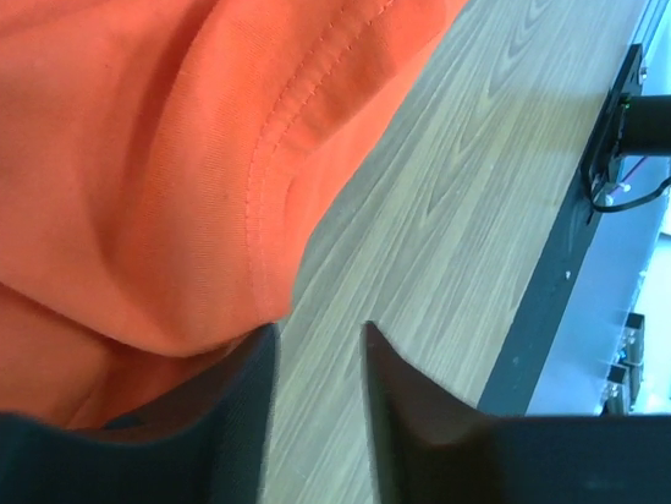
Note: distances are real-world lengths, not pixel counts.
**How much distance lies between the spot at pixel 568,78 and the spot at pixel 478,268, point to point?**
7.9 inches

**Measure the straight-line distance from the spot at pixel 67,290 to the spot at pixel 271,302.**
2.2 inches

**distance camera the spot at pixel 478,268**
12.9 inches

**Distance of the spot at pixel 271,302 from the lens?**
5.6 inches

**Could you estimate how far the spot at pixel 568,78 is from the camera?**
15.9 inches

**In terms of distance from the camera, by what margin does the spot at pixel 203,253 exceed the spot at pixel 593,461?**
3.4 inches

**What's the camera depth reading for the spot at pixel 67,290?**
4.0 inches

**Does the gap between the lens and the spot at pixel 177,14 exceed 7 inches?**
Nope

